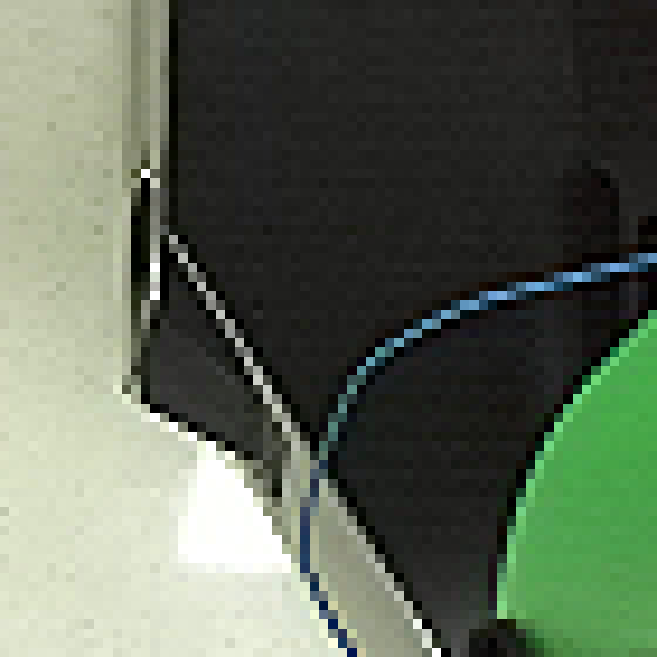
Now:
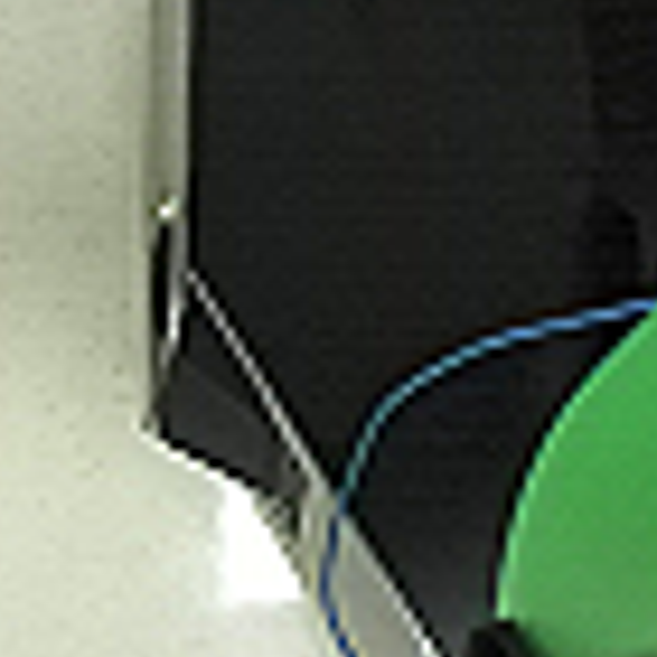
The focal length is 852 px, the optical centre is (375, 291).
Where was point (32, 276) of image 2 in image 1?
[10, 231]
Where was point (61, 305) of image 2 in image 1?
[37, 259]
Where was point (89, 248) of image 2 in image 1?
[68, 209]
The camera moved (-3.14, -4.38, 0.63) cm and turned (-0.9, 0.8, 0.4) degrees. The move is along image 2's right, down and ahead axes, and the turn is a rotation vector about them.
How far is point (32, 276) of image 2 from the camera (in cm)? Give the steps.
Match in image 1: (10, 231)
Lens distortion: small
Without the rotation = (10, 231) rotated by (0.9, -0.8, -0.4) degrees = (-5, 220)
Parallax in y = 220 - 276 = -56 px
Pixels from centre = 220 - 291 = -71 px
Depth = (focal length * move down - pixels from centre * move ahead) / parallax = (852 * (-4.38) - (-71) * 0.63) / (-56) = (-3731.76 - (-44.73)) / (-56) = -3687.03 / (-56) = 65.8 cm
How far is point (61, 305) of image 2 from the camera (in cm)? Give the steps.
Match in image 1: (37, 259)
Lens distortion: small
Without the rotation = (37, 259) rotated by (0.9, -0.8, -0.4) degrees = (23, 248)
Parallax in y = 248 - 305 = -57 px
Pixels from centre = 248 - 291 = -43 px
Depth = (focal length * move down - pixels from centre * move ahead) / parallax = (852 * (-4.38) - (-43) * 0.63) / (-57) = (-3731.76 - (-27.09)) / (-57) = -3704.67 / (-57) = 65.0 cm
